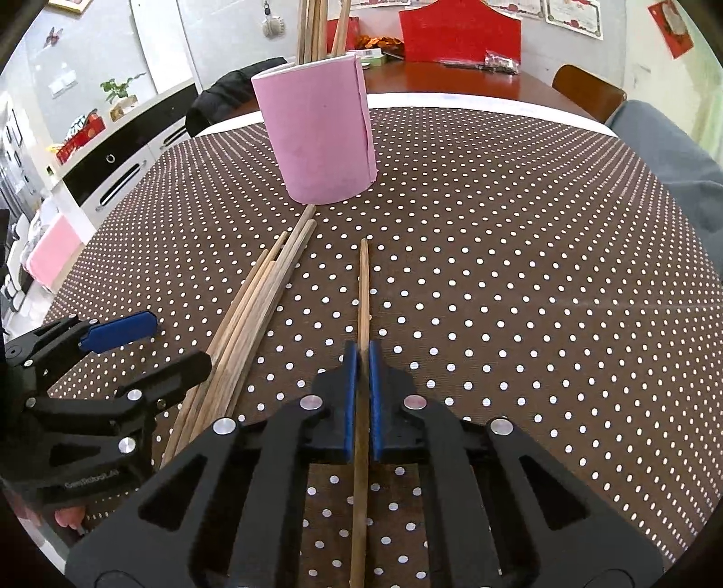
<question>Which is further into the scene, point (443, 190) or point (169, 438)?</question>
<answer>point (443, 190)</answer>
